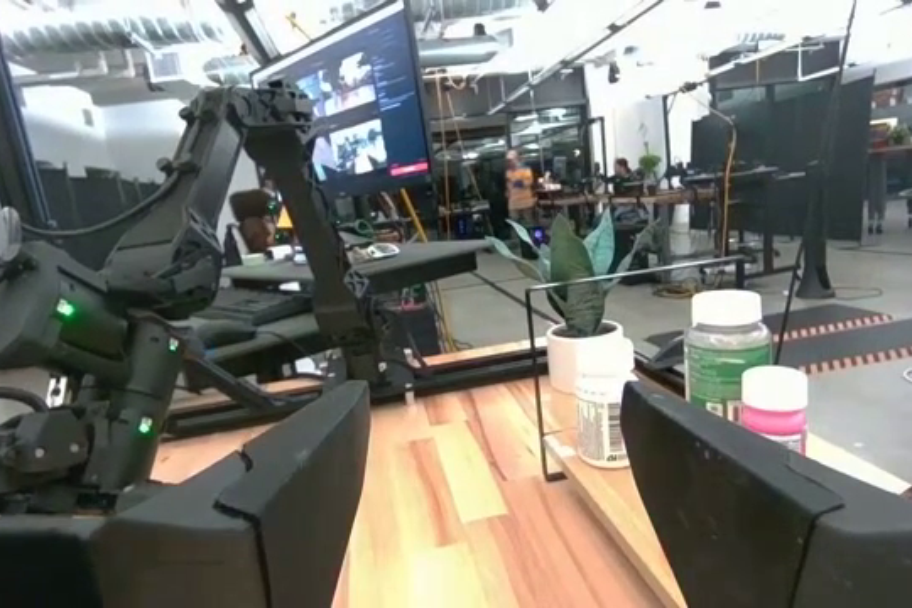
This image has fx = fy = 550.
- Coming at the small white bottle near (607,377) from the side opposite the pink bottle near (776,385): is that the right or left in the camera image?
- left
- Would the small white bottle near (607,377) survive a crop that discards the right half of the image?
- no
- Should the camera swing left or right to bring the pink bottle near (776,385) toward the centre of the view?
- right
